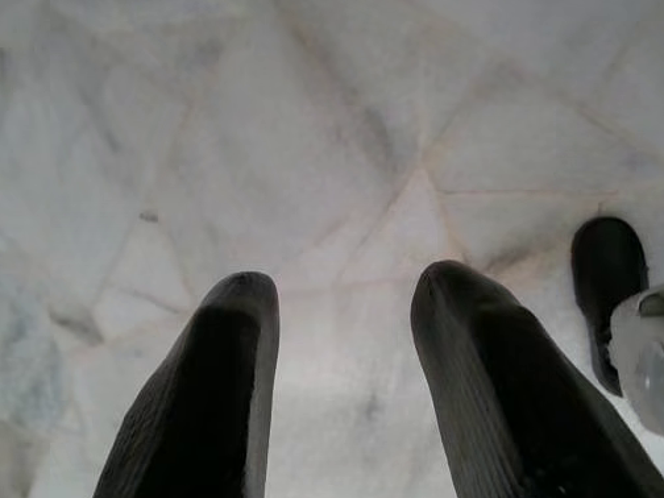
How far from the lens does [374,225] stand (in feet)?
2.217

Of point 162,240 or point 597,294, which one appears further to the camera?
point 162,240

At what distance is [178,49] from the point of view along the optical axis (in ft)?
2.405

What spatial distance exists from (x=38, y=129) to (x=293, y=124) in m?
0.450

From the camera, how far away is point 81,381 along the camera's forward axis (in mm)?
870

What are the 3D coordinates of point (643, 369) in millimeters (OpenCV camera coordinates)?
(216, 84, 377)

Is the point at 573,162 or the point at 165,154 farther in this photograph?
the point at 165,154

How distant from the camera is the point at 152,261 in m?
0.795

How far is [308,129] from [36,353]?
2.045ft

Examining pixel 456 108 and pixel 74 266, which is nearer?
pixel 456 108

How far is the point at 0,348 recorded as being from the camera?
921 millimetres

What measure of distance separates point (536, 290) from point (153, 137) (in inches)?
21.95

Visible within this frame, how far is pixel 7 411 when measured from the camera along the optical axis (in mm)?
935

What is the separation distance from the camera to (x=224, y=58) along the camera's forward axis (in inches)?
27.92

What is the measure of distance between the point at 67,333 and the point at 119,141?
336mm

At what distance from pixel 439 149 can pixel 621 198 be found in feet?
0.668

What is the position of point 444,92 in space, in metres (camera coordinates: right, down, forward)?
(0.131, -0.182, 0.631)

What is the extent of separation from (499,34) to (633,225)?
257mm

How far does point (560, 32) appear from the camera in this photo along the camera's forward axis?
0.589 metres

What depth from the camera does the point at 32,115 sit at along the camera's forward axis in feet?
2.754

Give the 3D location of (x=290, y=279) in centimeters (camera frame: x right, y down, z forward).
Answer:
(-5.7, 4.3, 72.2)
